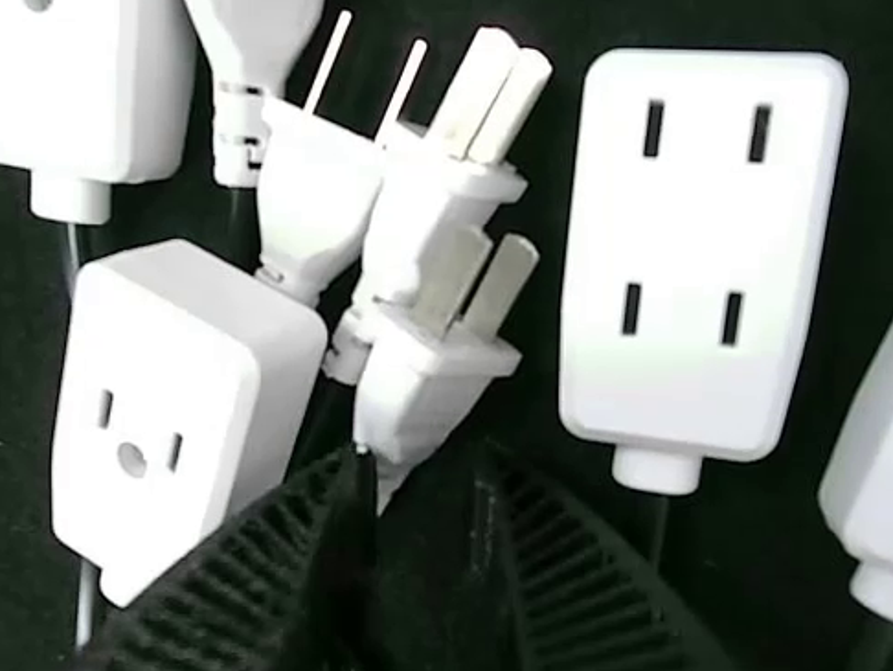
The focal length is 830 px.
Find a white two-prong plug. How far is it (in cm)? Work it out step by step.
Location: (434, 361)
Endpoints: (363, 448), (528, 243)
Size in pixels = √((528 − 363)² + (448 − 243)²) = 263 px
Physical size ≈ 3.7 cm
Depth = focal length × physical size ÷ size in pixels = 830 × 3.7 ÷ 263 = 11.7 cm
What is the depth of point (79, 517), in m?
0.123
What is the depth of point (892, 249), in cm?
10.7
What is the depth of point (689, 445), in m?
0.103
